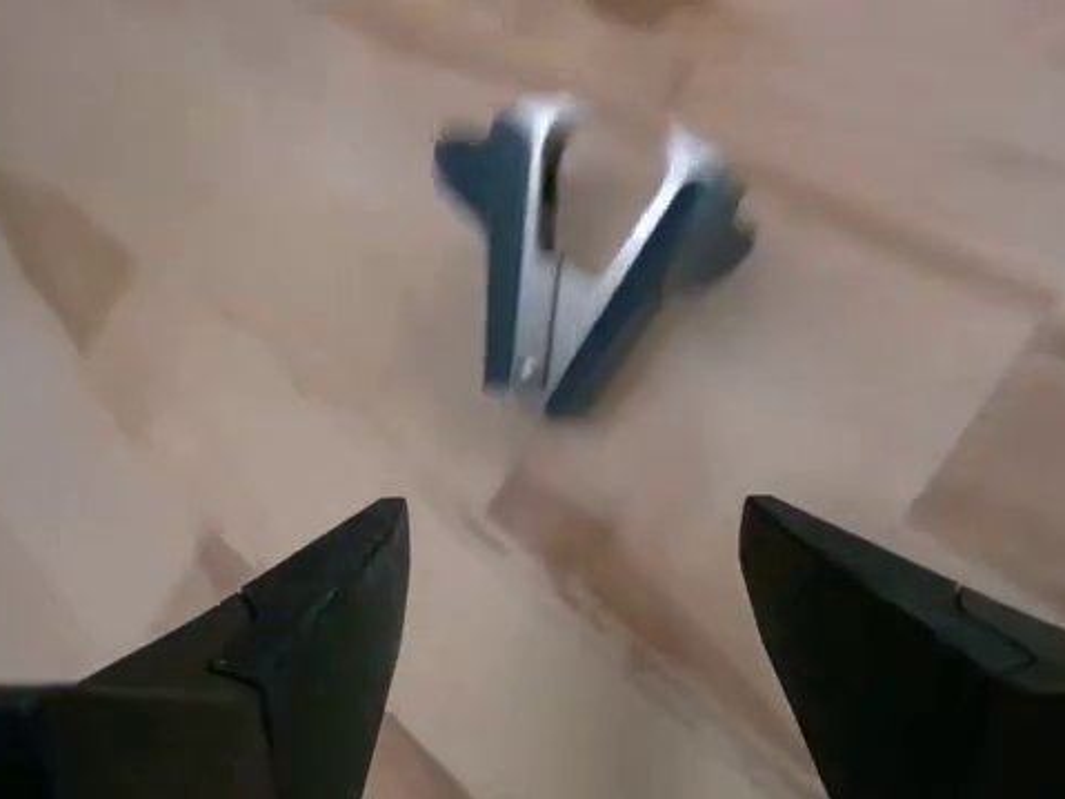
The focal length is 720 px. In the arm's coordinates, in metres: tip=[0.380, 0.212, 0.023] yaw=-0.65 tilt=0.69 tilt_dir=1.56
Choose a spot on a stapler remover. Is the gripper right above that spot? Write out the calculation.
Stapler remover: pixel (588, 303)
Going straight down, the gripper lands at: (657, 525)
Offset right in the picture: about -0.007 m
Offset up in the picture: about 0.041 m
Picture right, in the arm's axes = (cos(yaw), sin(yaw)) = (cos(-0.65), sin(-0.65)) = (0.796, -0.605)
Picture up, in the arm's axes = (-sin(yaw), cos(yaw)) = (0.605, 0.796)
Move = offset right * picture right + offset up * picture up = -0.007 * (0.796, -0.605) + 0.041 * (0.605, 0.796) = (0.019, 0.037) m
Target = tip + move = (0.380, 0.212) + (0.019, 0.037) = (0.399, 0.249) m
Distance to move = sqrt(0.019^2 + 0.037^2) = 0.042 m
Lined up (within 0.02 m)? 0.042 >= 0.02, so no
